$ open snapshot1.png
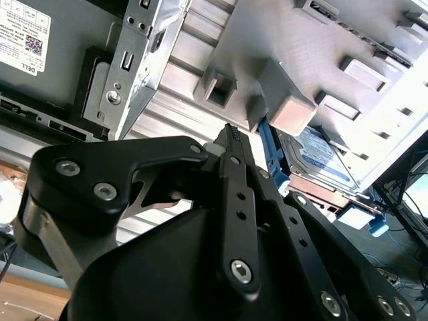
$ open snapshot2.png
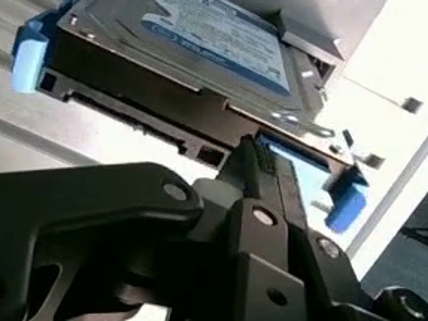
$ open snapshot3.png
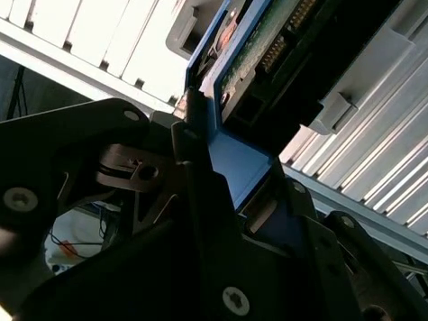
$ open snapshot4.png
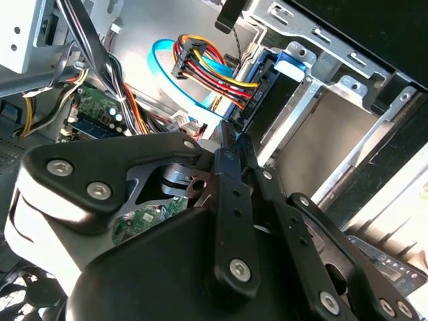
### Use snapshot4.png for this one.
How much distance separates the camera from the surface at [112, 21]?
Around 23.1 centimetres.

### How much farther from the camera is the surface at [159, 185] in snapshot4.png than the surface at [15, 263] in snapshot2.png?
3.0 centimetres.

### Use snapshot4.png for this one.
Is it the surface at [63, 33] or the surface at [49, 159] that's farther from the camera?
The surface at [63, 33].

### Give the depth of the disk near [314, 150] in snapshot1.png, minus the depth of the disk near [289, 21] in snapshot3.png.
16.8 centimetres.

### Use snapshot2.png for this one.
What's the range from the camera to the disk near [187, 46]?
Around 20.6 centimetres.

